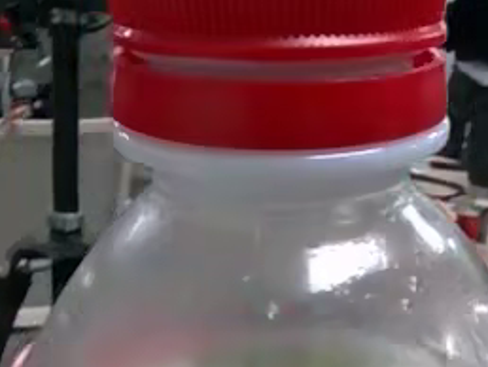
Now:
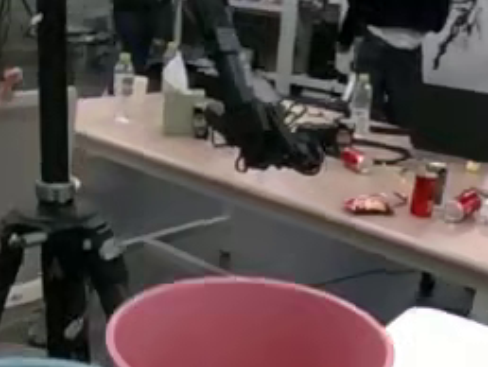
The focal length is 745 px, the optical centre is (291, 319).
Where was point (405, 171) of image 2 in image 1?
[456, 207]
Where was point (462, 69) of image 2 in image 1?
out of view
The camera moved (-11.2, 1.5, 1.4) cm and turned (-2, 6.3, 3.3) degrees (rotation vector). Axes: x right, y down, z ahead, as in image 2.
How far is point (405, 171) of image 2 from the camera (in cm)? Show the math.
Match in image 1: (456, 207)
Lens distortion: small
Without the rotation = (456, 207) rotated by (2, -6.3, -3.3) degrees = (365, 176)
Parallax in x = 365 - 405 = -40 px
Pixels from centre = 365 - 291 = 74 px
Depth = (focal length × move right - pixels from centre × move ahead) / parallax = (745 × (-11.2) - 74 × 1.4) / (-40) = (-8344 - 103.6) / (-40) = -8447.6 / (-40) = 211.2 cm
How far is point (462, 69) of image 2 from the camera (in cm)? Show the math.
Match in image 1: out of view, so can't triangulate
Depth by eye ≈ 606.3 cm
